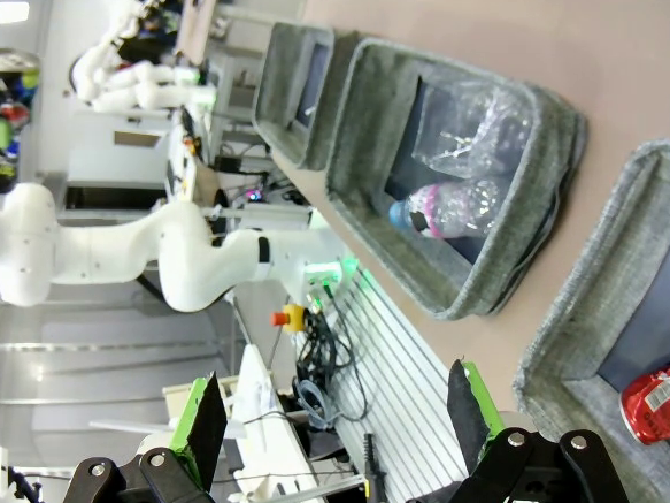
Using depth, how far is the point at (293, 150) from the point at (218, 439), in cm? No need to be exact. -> 64 centimeters
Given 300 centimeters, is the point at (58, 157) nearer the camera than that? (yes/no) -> no
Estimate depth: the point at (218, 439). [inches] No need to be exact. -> 5 inches
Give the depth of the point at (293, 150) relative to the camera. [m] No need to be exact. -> 0.72 meters
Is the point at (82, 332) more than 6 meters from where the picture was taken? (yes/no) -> no
